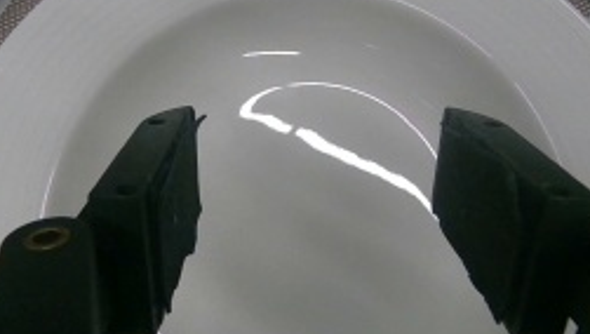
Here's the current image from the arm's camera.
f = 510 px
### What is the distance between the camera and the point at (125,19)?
approximately 0.159 m

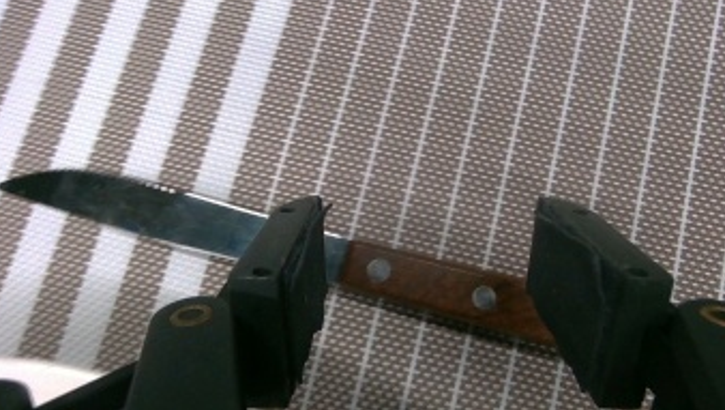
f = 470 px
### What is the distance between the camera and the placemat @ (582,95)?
approximately 0.133 m

